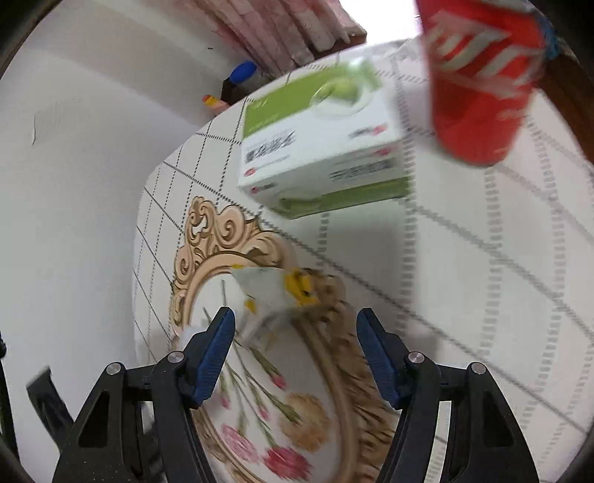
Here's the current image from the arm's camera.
From the camera, how far is the point at [378, 327] (inches)?
Answer:
3.5
Of the point at [175, 337] and the point at [385, 300], which is a longer way from the camera?
Answer:
point at [175, 337]
Is the point at [336, 287] more in the foreground than the point at [475, 294]? Reply YES or NO.
Answer:
NO
how far between the point at [457, 256] and the point at [372, 230]
I need it in inches.
Answer:
2.2
Of the two, the point at [457, 256] and the point at [372, 230], which is closest to the camera?
Answer:
point at [457, 256]
Kindly provide the distance between the point at [175, 337] and the point at [336, 287]. I need it in inches.
Answer:
7.5
